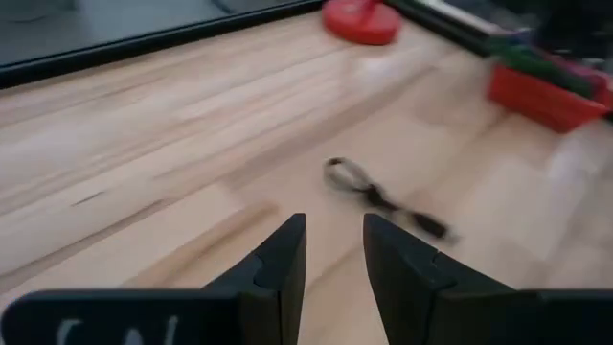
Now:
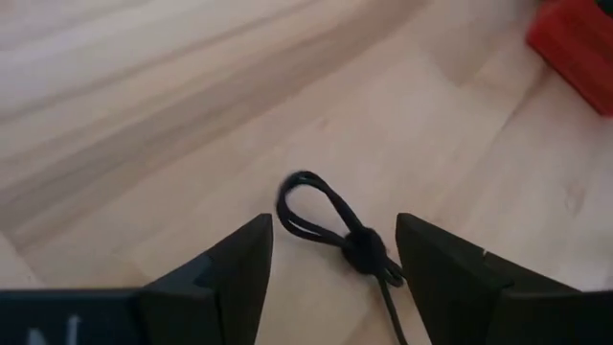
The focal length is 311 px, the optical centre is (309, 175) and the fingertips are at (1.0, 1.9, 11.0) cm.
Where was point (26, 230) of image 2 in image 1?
[235, 183]
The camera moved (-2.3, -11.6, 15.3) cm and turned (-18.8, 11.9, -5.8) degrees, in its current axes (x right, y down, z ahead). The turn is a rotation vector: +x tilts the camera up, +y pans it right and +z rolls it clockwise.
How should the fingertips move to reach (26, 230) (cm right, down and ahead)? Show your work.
In image 1: (235, 183)
Lens distortion: small
Corrected for the turn = (235, 183) rotated by (18.8, -11.9, 5.8) degrees = (161, 62)
Parallax in y = 62 - 230 = -168 px
Pixels from centre = 62 - 175 = -113 px
Depth = (focal length * move down - pixels from centre * move ahead) / parallax = (311 * (-11.6) - (-113) * 15.3) / (-168) = (-3607.6 - (-1728.9)) / (-168) = -1878.7 / (-168) = 11.2 cm
Right of the camera = (x - centre x) * depth / focal length = (26 - 309) * 11.2 / 311 = -10.2 cm
Down from the camera = (y - centre y) * depth / focal length = (230 - 175) * 11.2 / 311 = 2.0 cm
Offset = (right, down, depth) - fingertips = (-10.2, 2.0, 11.2) - (1.0, 1.9, 11.0) = (-11.2, 0.1, 0.2) cm
If I closed now, would that point be between the fingertips? no
